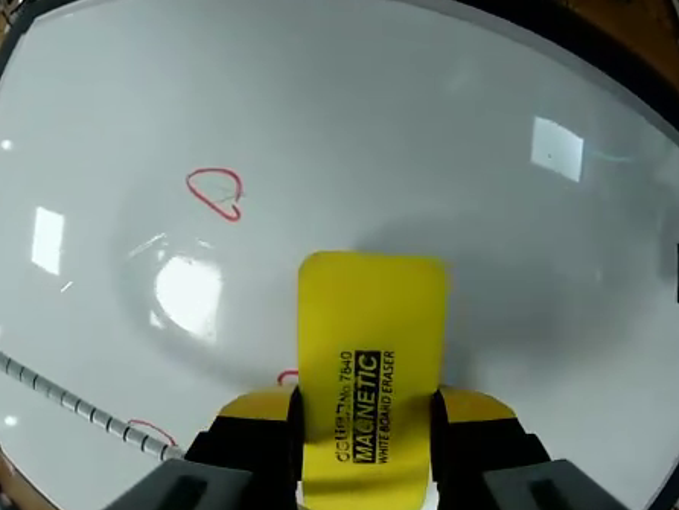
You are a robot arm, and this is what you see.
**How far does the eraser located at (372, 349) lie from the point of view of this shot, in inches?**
I'd estimate 3.7 in.

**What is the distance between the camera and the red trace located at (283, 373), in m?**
Roughly 0.157 m from the viewpoint.

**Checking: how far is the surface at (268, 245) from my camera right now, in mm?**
It's roughly 154 mm from the lens.

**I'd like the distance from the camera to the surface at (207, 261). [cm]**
Roughly 15.6 cm.

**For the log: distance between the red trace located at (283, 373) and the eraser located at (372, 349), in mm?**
It's about 80 mm.

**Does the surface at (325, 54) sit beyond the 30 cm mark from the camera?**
no

